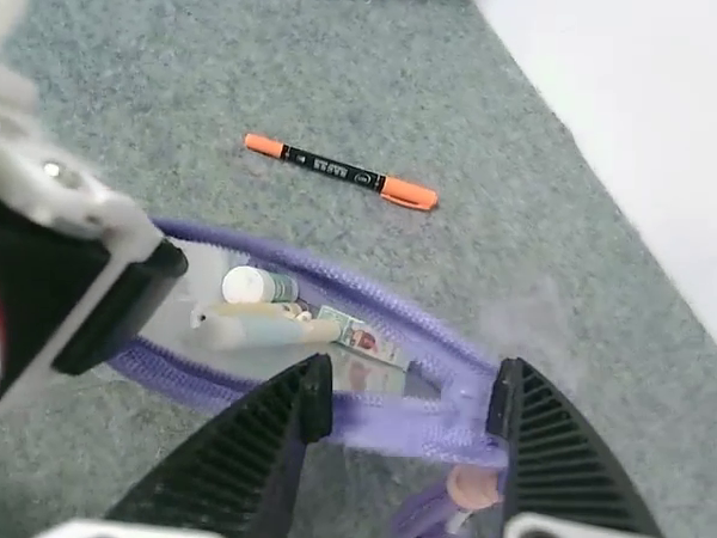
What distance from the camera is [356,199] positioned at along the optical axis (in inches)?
15.10

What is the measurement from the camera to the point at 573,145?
473 mm

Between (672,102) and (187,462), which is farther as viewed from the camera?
(672,102)

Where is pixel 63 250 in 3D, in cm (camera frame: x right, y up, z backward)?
(-4.5, 0.3, -8.5)

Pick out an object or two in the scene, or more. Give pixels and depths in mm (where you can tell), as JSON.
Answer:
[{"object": "white wall", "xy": [650, 122], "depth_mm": 416}, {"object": "pouch", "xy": [378, 385]}, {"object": "orange-capped black pen", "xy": [339, 169], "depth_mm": 380}]

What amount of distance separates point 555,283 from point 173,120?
29.6 centimetres

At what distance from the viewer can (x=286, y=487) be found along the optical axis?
0.099 m

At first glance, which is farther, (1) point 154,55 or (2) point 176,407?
(1) point 154,55

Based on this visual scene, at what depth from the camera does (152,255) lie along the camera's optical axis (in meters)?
0.106

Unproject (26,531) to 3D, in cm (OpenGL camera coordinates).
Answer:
(-15.2, -12.1, -25.2)

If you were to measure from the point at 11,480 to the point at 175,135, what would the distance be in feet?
0.722

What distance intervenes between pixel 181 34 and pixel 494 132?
0.843 feet

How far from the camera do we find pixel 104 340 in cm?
10.3

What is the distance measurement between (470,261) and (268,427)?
11.99 inches

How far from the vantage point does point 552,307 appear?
0.390 metres

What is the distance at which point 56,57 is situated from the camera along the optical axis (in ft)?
1.200

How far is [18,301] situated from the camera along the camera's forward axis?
0.283ft

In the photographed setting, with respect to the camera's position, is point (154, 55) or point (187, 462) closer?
point (187, 462)
